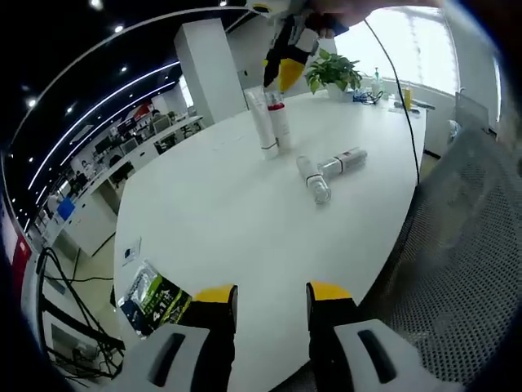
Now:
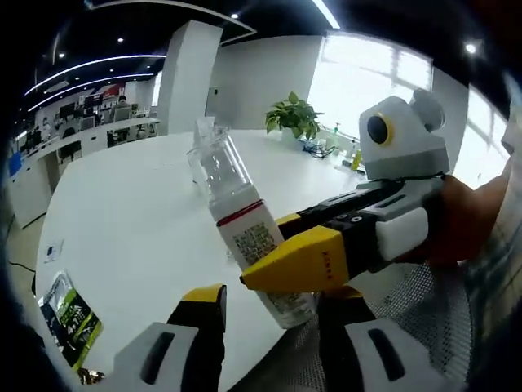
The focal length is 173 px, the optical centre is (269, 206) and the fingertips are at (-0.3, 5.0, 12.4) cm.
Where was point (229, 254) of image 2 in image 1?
[318, 200]
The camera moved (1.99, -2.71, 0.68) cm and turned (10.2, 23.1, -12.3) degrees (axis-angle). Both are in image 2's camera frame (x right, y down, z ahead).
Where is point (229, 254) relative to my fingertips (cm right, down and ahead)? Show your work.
Match in image 1: (318, 200)
Lens distortion: too large to triangulate
Depth ≈ 26.3 cm
Right of the camera ≈ -6.3 cm
Down from the camera ≈ 7.6 cm
Offset = (right, down, depth) − fingertips = (-6.3, 7.6, 26.3) − (-0.3, 5.0, 12.4) = (-6.0, 2.6, 13.9) cm
Would closing now pinch that exact spot? no
